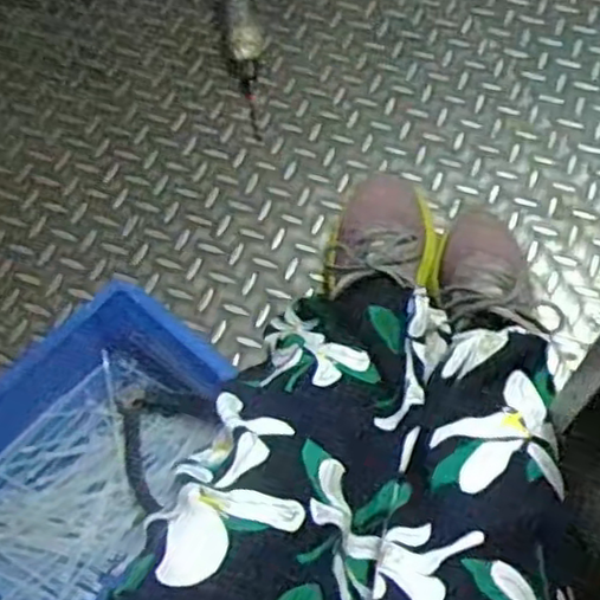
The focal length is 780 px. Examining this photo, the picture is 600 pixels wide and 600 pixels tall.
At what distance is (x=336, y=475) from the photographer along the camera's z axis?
47.9cm

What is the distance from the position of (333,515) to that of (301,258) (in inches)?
17.00

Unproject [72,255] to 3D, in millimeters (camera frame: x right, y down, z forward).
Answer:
(-242, -48, 822)

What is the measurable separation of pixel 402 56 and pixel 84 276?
1.526 feet

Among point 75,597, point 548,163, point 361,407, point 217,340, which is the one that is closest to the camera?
point 361,407

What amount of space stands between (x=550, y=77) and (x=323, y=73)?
268 mm

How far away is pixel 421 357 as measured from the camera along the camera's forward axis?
599 mm

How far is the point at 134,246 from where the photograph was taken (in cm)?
84.5

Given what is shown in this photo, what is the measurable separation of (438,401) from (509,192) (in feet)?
1.21

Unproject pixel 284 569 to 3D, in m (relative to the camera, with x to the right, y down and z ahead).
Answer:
(-0.008, 0.127, 0.376)

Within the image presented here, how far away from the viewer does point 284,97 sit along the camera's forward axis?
93.1 centimetres

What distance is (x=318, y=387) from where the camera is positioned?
0.54m

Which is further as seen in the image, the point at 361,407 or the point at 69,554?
the point at 69,554

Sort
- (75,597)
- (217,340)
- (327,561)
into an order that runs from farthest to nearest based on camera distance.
(217,340) > (75,597) > (327,561)

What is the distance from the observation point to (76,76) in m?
1.00

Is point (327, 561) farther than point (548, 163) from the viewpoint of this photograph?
No

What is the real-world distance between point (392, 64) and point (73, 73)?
16.23 inches

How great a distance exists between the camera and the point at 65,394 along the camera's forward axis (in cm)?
74.5

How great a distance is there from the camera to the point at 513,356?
599 mm

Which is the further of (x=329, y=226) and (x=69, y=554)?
(x=329, y=226)

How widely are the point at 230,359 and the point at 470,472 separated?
0.32 meters

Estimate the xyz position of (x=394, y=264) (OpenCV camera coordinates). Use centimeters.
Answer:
(8.3, -3.1, 69.0)

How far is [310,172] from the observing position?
2.857 ft
